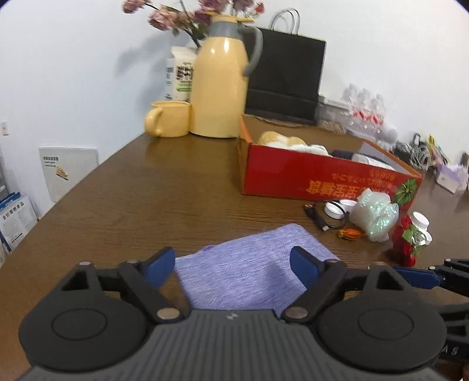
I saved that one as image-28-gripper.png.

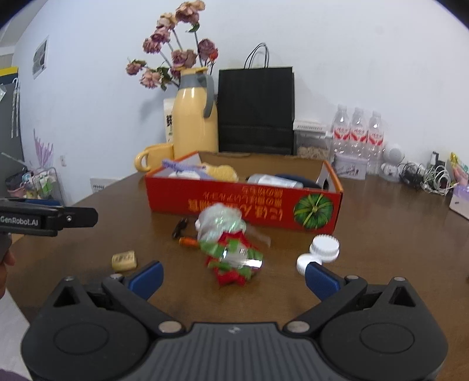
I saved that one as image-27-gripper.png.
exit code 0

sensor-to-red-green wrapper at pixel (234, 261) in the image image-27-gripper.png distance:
22.2 cm
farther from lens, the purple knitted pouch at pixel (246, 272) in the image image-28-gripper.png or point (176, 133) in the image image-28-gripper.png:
point (176, 133) in the image image-28-gripper.png
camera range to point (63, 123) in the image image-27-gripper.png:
111.1 cm
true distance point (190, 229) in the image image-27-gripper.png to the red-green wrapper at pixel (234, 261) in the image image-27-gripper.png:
13.2 cm
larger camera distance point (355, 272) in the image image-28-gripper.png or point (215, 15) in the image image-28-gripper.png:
point (215, 15) in the image image-28-gripper.png
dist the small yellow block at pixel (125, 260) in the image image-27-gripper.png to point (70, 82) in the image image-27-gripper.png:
151.6 cm
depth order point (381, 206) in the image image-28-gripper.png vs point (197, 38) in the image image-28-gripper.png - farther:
point (197, 38) in the image image-28-gripper.png
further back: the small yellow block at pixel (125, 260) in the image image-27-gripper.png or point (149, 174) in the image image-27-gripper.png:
point (149, 174) in the image image-27-gripper.png
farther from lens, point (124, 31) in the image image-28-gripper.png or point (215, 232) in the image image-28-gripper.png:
point (124, 31) in the image image-28-gripper.png
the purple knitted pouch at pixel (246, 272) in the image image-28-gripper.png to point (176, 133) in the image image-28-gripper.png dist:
40.4 cm
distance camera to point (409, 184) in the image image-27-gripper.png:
56.6 cm
